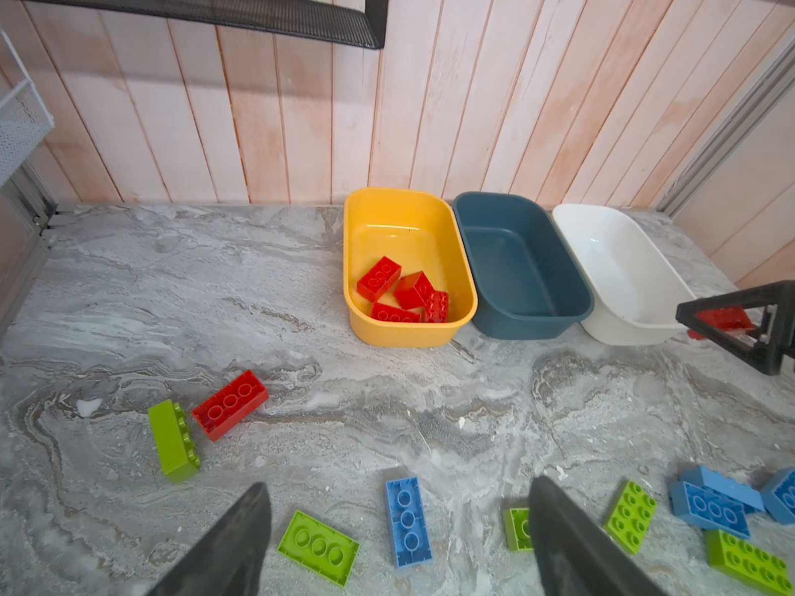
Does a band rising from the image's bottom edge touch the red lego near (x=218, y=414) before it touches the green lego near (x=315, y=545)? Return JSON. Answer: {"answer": "no"}
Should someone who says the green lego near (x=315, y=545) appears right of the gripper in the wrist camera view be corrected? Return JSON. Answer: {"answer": "yes"}
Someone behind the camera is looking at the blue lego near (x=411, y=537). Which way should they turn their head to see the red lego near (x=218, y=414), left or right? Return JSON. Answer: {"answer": "left"}
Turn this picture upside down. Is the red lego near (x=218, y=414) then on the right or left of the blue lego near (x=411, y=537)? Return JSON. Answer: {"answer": "right"}
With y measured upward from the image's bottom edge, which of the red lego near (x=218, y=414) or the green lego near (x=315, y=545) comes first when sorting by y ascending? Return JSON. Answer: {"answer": "the green lego"}
